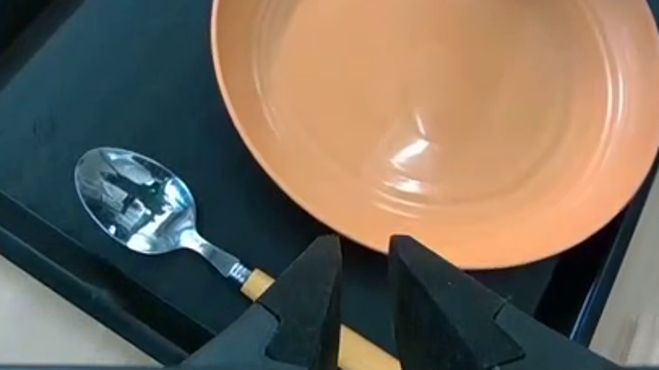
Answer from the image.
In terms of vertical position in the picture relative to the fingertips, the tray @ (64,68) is further up.
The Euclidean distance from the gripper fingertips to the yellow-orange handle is 160 mm.
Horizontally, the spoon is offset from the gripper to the left.
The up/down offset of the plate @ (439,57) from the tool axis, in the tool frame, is 12 mm up.
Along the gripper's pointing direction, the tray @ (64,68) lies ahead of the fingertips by 190 mm.
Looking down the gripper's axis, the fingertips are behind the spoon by 136 mm.
